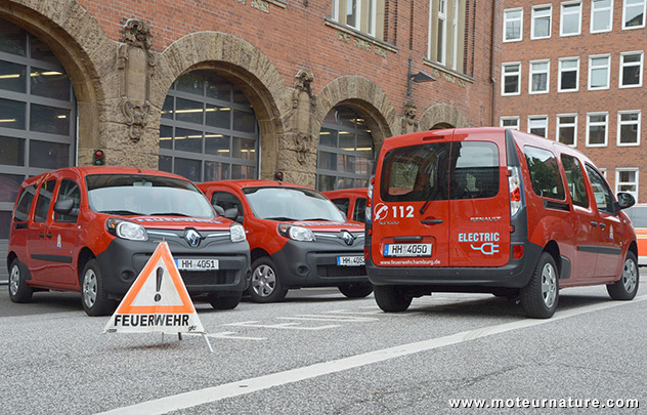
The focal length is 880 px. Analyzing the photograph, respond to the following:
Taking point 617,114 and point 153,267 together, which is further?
point 617,114

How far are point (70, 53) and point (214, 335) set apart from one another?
921cm

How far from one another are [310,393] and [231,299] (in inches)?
214

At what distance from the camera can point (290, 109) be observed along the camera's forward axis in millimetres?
19688

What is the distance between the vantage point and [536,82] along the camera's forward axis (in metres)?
50.6

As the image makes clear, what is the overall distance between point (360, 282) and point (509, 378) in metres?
6.32

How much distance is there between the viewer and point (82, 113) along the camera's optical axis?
1555cm

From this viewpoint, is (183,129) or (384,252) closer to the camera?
(384,252)

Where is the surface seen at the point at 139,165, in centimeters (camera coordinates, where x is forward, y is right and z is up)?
(1583, -331, 76)

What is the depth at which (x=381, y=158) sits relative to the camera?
31.2 feet

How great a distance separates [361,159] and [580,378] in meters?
18.4

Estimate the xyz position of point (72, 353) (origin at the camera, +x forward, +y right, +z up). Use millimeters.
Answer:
(6359, -1817, -1051)

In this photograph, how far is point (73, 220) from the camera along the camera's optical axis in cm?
978

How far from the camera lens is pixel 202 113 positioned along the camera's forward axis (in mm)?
18234

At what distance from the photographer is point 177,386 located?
5.05m

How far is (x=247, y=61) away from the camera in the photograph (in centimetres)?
1845

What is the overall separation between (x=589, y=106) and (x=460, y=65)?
23.1 m

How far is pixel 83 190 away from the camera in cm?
991

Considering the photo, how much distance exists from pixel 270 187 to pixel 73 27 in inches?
198

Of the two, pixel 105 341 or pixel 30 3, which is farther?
pixel 30 3

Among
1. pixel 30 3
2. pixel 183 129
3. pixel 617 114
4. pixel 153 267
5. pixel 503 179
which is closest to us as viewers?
pixel 153 267

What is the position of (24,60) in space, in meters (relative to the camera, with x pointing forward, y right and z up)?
(14.72, -5.01, 2.45)

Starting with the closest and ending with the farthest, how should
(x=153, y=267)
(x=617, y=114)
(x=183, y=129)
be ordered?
(x=153, y=267), (x=183, y=129), (x=617, y=114)
